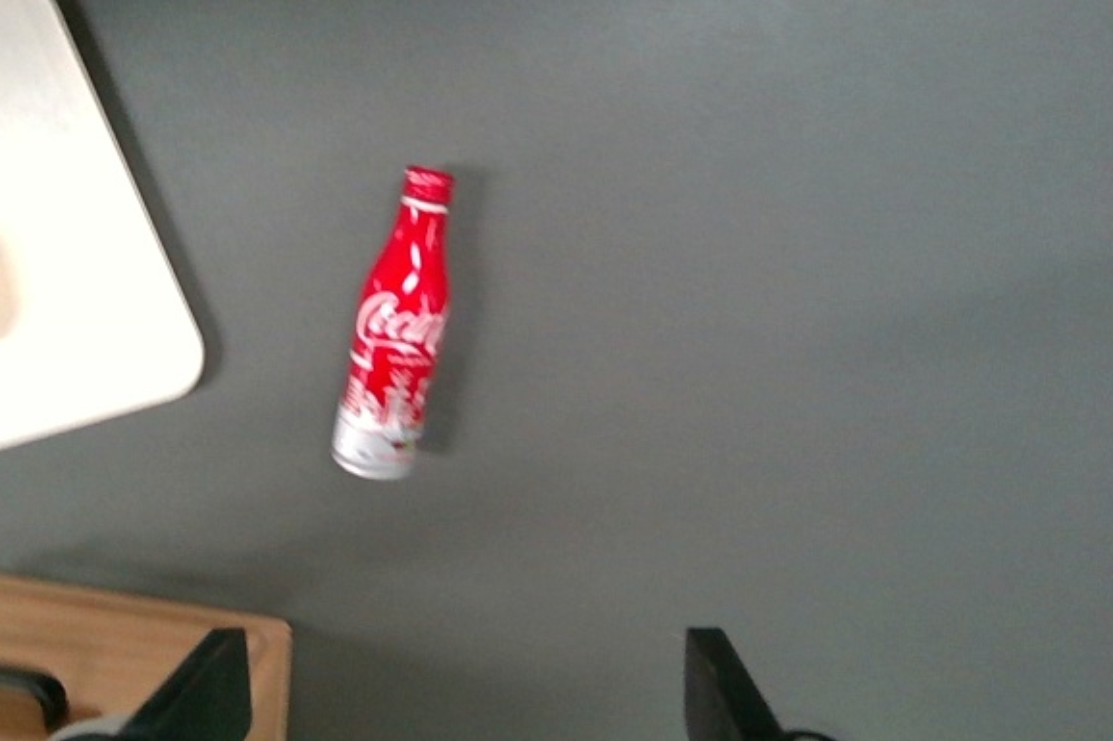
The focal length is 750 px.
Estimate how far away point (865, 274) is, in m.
0.451
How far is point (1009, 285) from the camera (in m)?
0.450
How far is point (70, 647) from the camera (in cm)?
48.6
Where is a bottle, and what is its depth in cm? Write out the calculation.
Position in the image: (405, 299)
Edge pixels: (369, 478), (430, 170)
Apparent size = sqrt((430 - 369)^2 + (478 - 170)^2) = 314 px
Real size: about 18.6 cm
Depth = focal length * real size / apparent size = 750 * 18.6 / 314 = 44.4 cm
